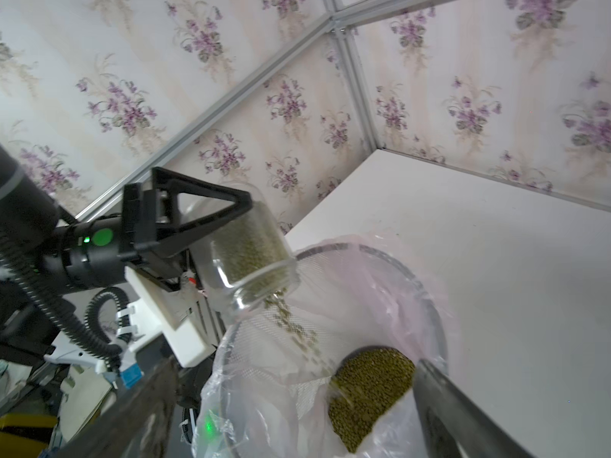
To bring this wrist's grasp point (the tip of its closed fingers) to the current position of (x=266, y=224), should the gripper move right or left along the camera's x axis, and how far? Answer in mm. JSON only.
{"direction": "left", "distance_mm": 30}

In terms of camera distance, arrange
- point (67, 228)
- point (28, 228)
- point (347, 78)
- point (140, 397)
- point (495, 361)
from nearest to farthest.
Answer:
point (140, 397) < point (28, 228) < point (67, 228) < point (495, 361) < point (347, 78)

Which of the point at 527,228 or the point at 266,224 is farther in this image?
the point at 527,228

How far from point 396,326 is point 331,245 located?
0.12 meters

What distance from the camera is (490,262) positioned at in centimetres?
50.0

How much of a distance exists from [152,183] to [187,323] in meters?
0.10

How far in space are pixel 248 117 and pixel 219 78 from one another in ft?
0.36

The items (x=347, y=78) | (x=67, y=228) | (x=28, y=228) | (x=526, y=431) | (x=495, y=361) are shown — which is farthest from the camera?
(x=347, y=78)

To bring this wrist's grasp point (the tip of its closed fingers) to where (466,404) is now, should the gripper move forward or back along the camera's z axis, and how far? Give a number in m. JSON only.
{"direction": "back", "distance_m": 0.023}

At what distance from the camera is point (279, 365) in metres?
0.35

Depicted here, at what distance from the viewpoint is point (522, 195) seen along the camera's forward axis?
555 mm

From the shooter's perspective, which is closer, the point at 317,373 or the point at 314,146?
the point at 317,373

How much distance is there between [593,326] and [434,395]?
1.591 feet

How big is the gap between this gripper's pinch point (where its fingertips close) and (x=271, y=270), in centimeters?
11.2

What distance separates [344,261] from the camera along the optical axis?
32.4cm

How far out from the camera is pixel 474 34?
1.617 feet

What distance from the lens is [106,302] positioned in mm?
213

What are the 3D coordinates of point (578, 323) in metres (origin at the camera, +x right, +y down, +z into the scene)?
(0.396, 0.128, 0.395)

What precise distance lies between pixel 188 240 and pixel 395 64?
0.69 m

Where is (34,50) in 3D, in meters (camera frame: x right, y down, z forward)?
(-0.500, -0.305, 0.443)

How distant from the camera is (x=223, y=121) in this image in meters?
0.65

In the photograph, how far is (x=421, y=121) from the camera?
0.71 metres

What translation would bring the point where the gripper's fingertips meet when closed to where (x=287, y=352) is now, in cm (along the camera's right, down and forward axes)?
(-2.2, 11.3, 26.8)

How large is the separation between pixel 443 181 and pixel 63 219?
727mm

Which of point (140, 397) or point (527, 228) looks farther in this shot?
point (527, 228)

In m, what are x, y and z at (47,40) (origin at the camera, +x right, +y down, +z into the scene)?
(-0.478, -0.324, 0.446)

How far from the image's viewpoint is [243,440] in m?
0.23
